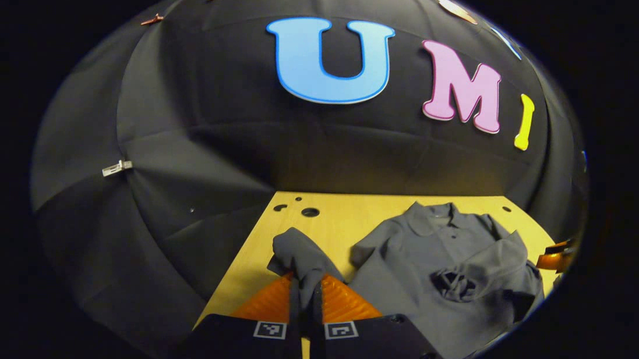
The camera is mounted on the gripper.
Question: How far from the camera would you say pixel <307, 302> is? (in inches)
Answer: 3.5

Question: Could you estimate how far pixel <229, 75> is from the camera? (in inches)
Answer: 15.0

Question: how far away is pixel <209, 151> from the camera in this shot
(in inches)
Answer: 19.2

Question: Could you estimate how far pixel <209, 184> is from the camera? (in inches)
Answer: 19.8

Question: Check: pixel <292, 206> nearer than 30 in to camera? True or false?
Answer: true

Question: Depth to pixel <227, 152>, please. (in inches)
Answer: 19.9

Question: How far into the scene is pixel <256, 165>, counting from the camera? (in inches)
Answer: 21.6

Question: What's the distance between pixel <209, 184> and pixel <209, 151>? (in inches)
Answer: 4.5

